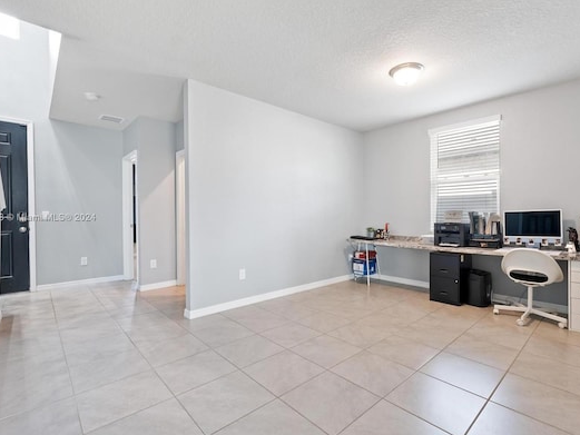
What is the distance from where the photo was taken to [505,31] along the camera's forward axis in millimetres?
2357

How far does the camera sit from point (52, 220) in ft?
16.2

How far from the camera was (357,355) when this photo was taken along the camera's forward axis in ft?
7.88

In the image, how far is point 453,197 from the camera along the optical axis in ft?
13.9

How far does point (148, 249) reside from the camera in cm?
478

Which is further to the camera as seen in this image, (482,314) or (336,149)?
(336,149)

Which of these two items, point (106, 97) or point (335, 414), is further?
point (106, 97)

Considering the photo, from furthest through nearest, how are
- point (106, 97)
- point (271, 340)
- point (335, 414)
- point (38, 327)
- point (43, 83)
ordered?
point (43, 83), point (106, 97), point (38, 327), point (271, 340), point (335, 414)

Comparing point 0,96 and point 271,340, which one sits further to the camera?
point 0,96

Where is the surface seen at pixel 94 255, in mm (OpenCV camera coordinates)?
(-3184, 621, 5242)

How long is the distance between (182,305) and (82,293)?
1.76 meters

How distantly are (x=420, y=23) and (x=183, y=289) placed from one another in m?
4.37

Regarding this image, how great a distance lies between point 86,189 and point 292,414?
5.04 meters

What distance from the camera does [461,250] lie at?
11.7 ft

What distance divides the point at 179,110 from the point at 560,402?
489 cm

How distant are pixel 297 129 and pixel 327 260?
2079mm

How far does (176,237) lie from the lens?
503 cm

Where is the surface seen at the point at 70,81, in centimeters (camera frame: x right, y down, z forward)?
(-240, -149, 355)

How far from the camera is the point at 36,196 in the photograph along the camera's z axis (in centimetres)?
483

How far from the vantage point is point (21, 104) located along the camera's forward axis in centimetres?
477

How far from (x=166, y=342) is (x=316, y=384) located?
149 centimetres

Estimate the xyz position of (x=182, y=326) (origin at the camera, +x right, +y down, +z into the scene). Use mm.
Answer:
(-1076, 1100, 3168)

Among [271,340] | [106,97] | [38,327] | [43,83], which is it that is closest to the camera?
[271,340]
